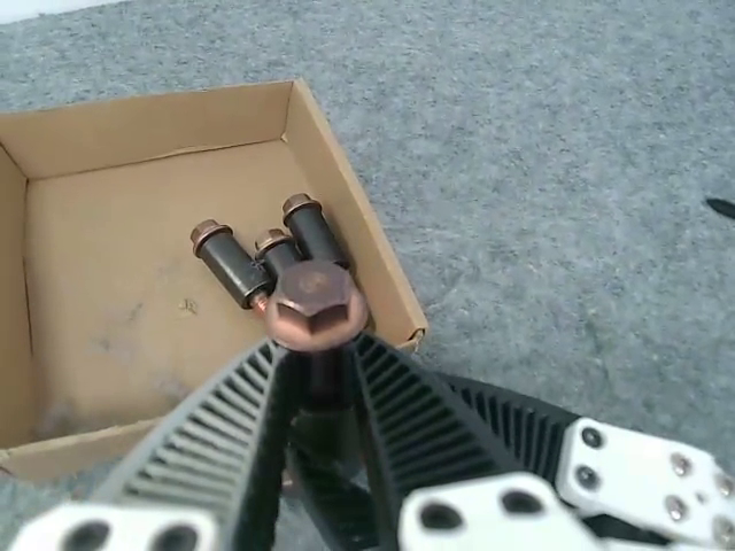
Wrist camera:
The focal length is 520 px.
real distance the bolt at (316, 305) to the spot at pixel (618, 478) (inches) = 4
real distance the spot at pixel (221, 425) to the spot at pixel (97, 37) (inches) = 12
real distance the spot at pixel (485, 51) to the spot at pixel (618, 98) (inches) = 3
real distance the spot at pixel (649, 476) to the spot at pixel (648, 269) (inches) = 5
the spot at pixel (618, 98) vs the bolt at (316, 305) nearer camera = bolt at (316, 305)
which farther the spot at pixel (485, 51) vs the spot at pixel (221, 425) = spot at pixel (485, 51)
